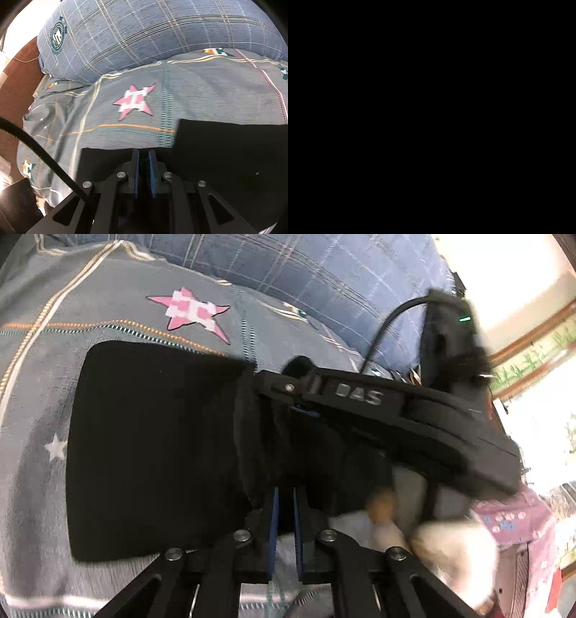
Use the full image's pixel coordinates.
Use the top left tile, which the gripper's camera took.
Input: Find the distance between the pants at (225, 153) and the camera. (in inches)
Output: Somewhere near 4.2 in.
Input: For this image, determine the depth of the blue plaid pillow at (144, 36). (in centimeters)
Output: Roughly 23.0 cm.
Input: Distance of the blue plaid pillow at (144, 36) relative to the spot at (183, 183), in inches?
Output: My estimate is 12.8 in.
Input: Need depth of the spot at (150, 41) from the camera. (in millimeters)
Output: About 240 mm from the camera.
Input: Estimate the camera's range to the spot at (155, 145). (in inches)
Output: Approximately 6.2 in.
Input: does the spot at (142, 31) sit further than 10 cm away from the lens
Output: yes
